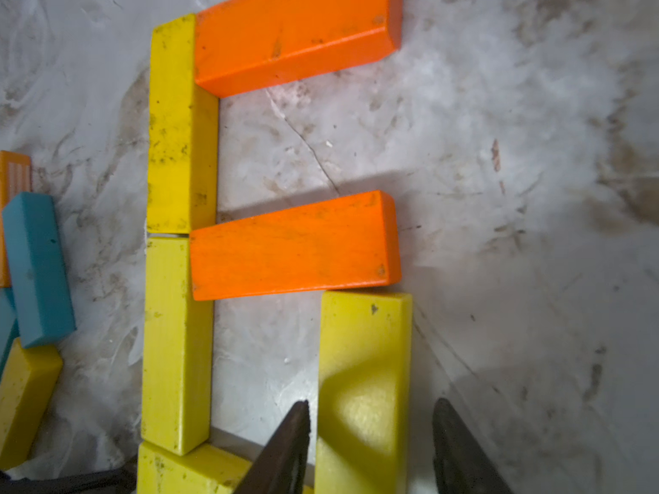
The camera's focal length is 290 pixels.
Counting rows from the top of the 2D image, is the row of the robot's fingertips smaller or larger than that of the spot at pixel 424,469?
smaller
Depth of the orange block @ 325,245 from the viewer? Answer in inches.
approximately 3.8 in
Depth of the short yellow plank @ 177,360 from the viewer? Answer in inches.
approximately 4.9 in
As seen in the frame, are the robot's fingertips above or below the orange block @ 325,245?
below
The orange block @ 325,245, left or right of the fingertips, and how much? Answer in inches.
0.7 in to the left
